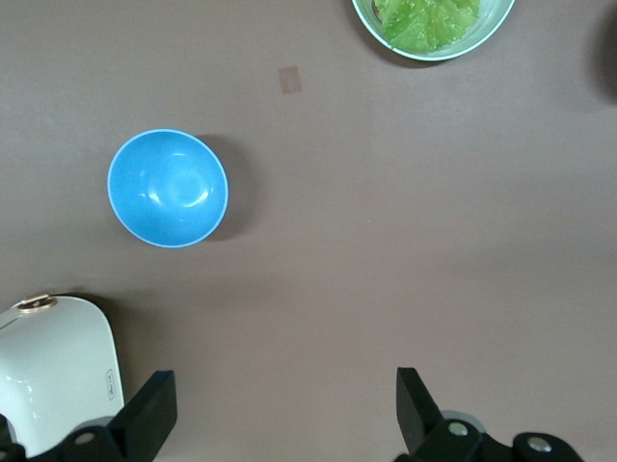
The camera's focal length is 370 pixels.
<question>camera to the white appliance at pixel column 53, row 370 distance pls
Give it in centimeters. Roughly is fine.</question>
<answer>40 cm</answer>
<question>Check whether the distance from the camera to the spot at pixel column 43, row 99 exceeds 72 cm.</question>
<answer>no</answer>
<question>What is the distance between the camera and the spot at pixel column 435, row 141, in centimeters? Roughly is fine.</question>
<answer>47 cm</answer>
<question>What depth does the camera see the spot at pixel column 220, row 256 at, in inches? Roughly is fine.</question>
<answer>19 in</answer>
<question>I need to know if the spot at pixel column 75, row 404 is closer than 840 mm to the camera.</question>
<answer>yes</answer>
